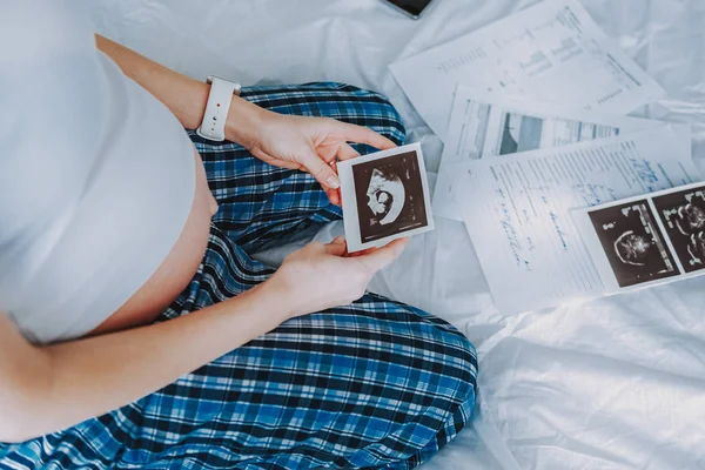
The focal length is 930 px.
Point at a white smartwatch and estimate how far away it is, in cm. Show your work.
Location: (217, 108)
Edge pixels: (209, 139), (225, 80)
Span in the image = sqrt((225 - 209)^2 + (139 - 80)^2) = 61 px
True span ≈ 6.1 cm
Distance = focal length * true span / span in the image = 930 * 6.1 / 61 = 93.0 cm
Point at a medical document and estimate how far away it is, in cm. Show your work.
Location: (546, 205)
Edge pixels: (481, 259), (687, 127)
Span in the image = sqrt((687 - 481)^2 + (259 - 127)^2) = 245 px
True span ≈ 26.9 cm
Distance = focal length * true span / span in the image = 930 * 26.9 / 245 = 102.1 cm
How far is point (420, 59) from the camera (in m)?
1.13
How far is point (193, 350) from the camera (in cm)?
78.0
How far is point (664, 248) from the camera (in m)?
0.98
